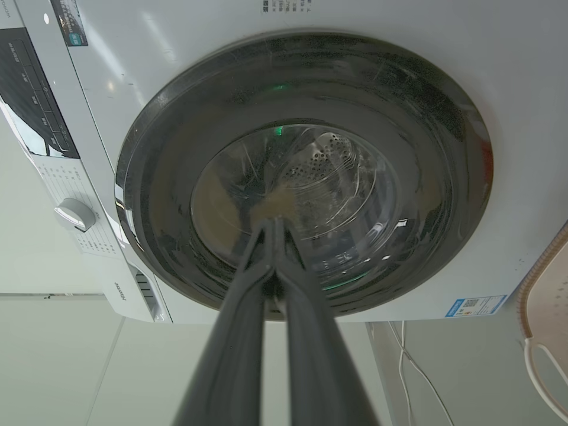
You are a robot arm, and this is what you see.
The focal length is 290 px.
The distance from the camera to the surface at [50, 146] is 39.1 centimetres.
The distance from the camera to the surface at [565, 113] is 36.9 centimetres.
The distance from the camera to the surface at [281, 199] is 47.2 centimetres.
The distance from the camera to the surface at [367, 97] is 30.6 centimetres.
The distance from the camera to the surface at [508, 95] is 35.1 centimetres.
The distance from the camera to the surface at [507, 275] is 56.7 centimetres.
